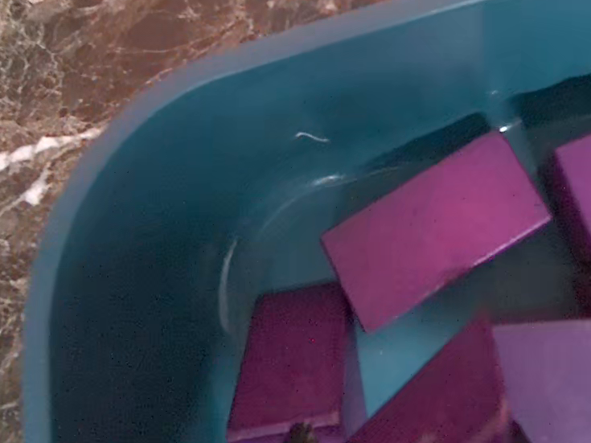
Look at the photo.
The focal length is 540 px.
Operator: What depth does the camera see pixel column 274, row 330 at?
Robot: 0.160 meters.
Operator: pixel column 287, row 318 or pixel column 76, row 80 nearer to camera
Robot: Pixel column 287, row 318.
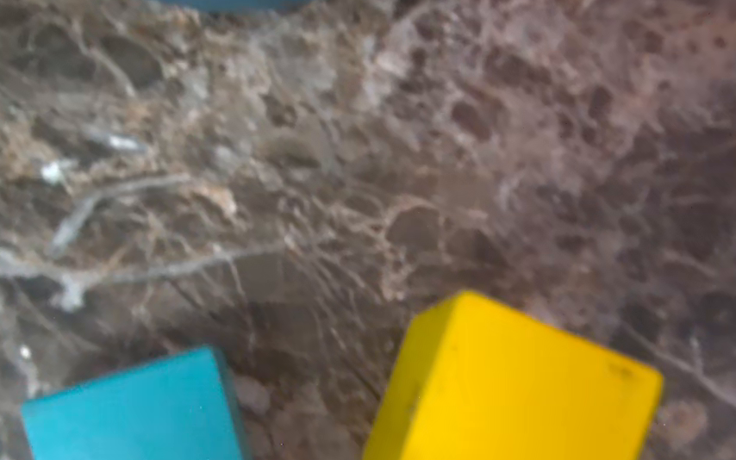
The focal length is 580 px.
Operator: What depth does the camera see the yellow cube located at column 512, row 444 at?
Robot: 0.072 meters.
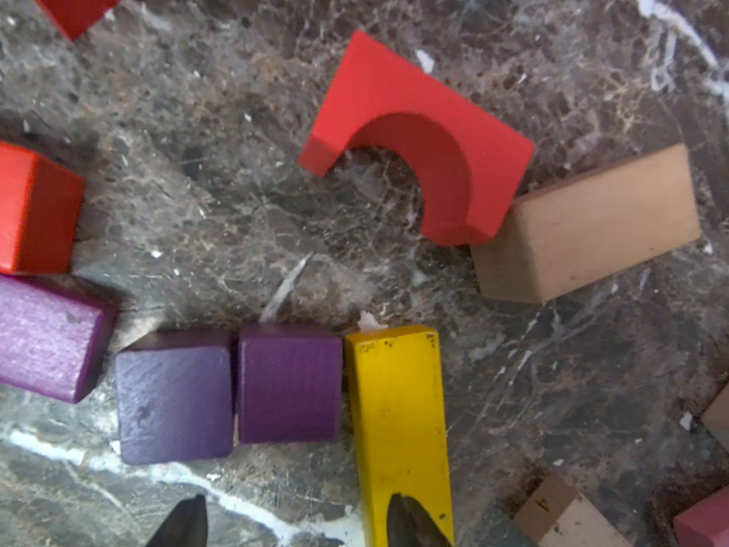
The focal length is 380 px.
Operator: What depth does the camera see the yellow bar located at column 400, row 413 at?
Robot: 0.128 meters.
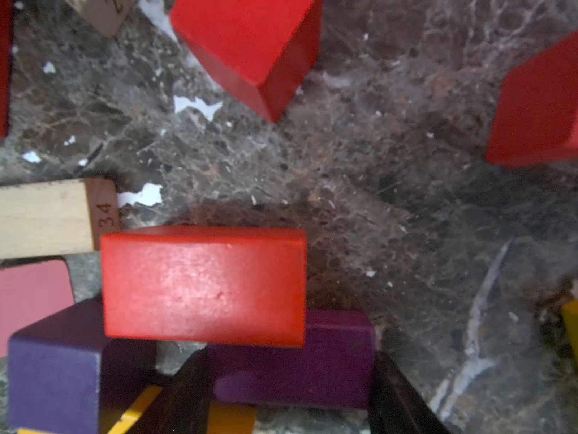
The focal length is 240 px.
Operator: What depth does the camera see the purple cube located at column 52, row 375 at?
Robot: 0.072 meters.
